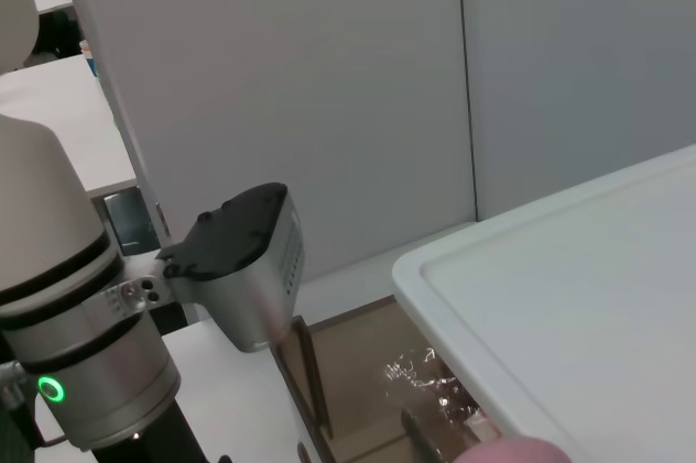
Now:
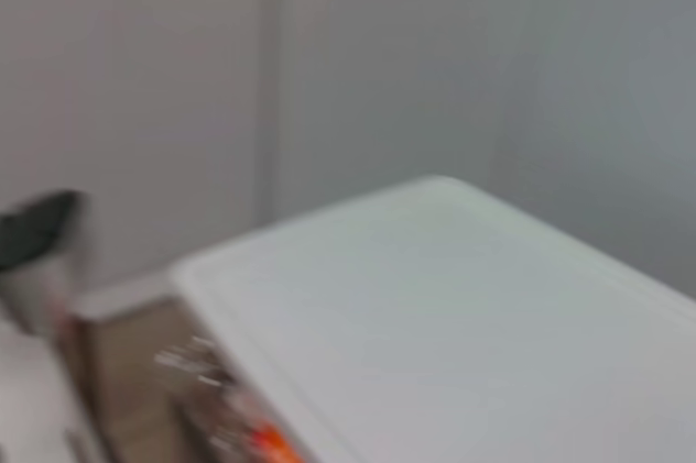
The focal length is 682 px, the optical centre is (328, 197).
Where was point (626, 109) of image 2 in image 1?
out of view
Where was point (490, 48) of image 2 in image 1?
out of view
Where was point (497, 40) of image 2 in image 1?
out of view
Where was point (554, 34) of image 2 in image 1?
out of view
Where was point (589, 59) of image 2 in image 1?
out of view
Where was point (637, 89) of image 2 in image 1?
out of view
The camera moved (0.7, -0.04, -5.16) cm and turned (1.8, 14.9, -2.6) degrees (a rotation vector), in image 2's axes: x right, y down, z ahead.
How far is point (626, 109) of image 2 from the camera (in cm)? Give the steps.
Same point in image 1: out of view, so can't triangulate
Estimated depth ≈ 70.0 cm
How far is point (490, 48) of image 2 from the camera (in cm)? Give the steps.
Same point in image 1: out of view, so can't triangulate
Estimated depth ≈ 76.9 cm
